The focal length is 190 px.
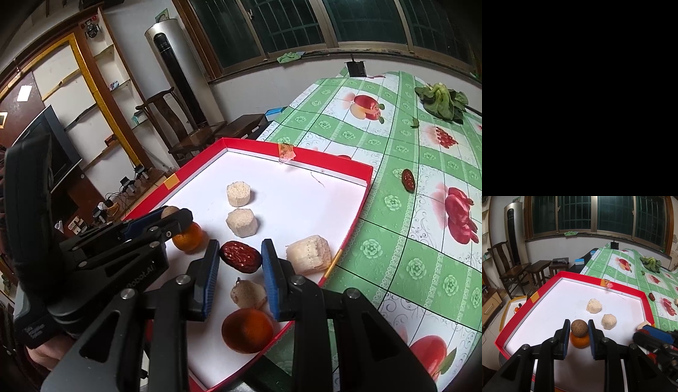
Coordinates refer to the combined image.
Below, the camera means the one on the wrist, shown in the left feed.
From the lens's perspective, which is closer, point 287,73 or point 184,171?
point 184,171

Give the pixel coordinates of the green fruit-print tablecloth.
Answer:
(421,187)

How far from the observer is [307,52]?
101.6cm

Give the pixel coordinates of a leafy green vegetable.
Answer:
(442, 100)

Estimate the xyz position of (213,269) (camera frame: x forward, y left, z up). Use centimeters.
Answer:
(9.1, 1.3, -3.7)

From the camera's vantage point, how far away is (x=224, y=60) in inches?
61.71

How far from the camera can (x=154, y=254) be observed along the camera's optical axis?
97 millimetres

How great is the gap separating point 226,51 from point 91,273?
2.105m

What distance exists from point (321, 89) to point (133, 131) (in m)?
1.831

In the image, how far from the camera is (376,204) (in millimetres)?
160

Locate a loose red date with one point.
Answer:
[407, 180]

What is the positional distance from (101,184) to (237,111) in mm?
1641

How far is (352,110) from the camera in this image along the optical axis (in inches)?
11.04

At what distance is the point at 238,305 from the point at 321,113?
0.341 m

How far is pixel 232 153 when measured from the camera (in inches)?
12.95

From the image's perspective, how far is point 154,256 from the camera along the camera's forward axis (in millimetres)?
97

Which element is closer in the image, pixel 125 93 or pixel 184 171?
pixel 184 171

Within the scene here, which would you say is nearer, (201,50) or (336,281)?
(336,281)

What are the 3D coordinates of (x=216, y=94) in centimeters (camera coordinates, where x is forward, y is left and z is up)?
(184.8, 25.0, 117.9)

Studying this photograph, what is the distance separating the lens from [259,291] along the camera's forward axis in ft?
0.406
